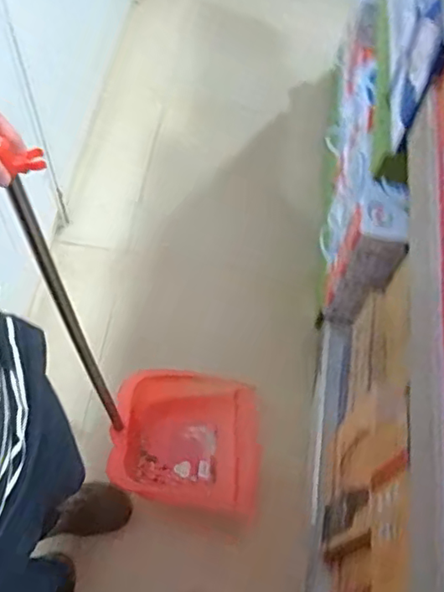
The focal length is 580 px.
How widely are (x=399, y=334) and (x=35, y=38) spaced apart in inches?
76.63

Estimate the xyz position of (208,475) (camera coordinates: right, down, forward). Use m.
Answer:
(-0.029, 0.364, 1.165)

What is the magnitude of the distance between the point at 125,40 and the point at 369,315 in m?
1.686

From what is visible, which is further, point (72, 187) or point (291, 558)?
point (72, 187)

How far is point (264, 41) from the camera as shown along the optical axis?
2324 millimetres

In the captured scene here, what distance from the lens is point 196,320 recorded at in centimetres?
169.4

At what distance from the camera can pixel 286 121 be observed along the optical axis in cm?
206.2

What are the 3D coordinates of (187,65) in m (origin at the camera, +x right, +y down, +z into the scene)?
(-0.141, -0.909, 2.356)

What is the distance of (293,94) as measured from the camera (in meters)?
2.162

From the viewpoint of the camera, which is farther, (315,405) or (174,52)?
(174,52)

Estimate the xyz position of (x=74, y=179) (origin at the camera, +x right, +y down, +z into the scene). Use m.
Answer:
(-0.542, -0.426, 2.153)

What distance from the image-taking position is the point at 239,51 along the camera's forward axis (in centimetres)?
234.3

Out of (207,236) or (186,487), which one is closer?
(186,487)

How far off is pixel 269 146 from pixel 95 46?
0.904m

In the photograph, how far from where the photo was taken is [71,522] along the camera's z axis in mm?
1215

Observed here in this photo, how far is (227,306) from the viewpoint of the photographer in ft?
5.523

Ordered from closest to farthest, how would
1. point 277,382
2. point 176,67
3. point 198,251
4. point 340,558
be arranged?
point 340,558 < point 277,382 < point 198,251 < point 176,67

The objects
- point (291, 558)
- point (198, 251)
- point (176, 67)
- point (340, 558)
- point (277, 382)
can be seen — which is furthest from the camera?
point (176, 67)

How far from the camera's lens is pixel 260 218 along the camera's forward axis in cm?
181.0

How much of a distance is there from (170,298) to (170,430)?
0.598m

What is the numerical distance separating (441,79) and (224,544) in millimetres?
1083

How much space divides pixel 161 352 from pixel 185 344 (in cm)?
7.3

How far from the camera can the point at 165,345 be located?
1.661 metres
